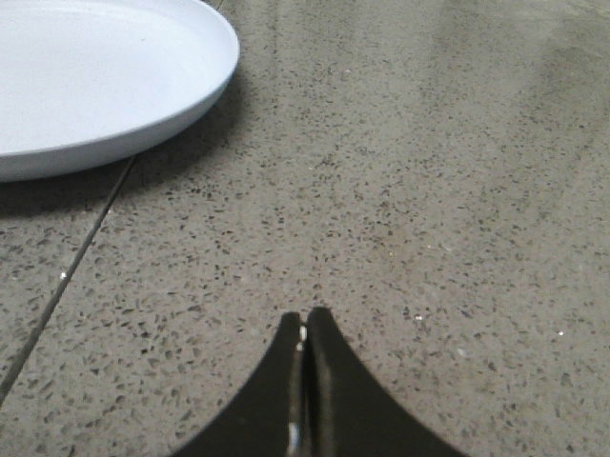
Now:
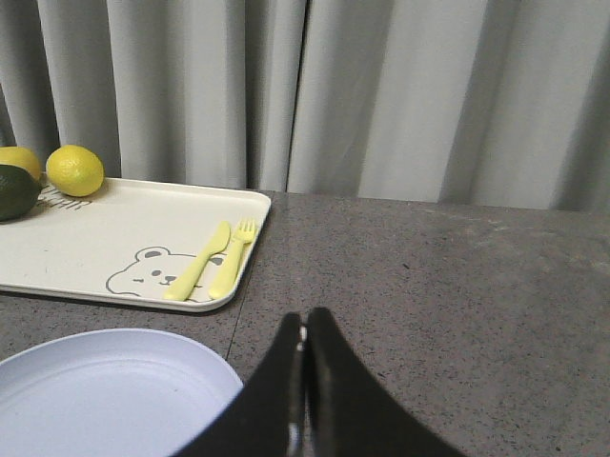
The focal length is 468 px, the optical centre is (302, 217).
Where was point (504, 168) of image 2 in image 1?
out of view
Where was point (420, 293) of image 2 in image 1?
[434, 14]
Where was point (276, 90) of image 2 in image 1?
out of view
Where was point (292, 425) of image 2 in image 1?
on the gripper
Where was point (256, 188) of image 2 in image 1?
out of view
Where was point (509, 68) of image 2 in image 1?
out of view
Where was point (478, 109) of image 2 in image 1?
out of view
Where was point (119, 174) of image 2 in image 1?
out of view
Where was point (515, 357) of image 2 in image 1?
[536, 66]
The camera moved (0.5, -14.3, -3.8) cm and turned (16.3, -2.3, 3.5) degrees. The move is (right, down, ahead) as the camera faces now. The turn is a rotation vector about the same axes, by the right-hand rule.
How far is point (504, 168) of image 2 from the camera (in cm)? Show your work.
Same point in image 1: out of view, so can't triangulate
Depth by eye ≈ 70.9 cm
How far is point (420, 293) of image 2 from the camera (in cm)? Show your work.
Same point in image 1: (434, 14)
Lens distortion: small
Corrected for the turn = (434, 14) rotated by (-16.3, 2.3, -3.5) degrees = (435, 149)
Parallax in y = 149 - 293 = -144 px
Pixels from centre = 149 - 217 = -68 px
Depth = (focal length · move down - pixels from centre · move ahead) / parallax = (468 · (-14.3) - (-68) · (-3.8)) / (-144) = (-6692.4 - 258.4) / (-144) = -6950.8 / (-144) = 48.3 cm
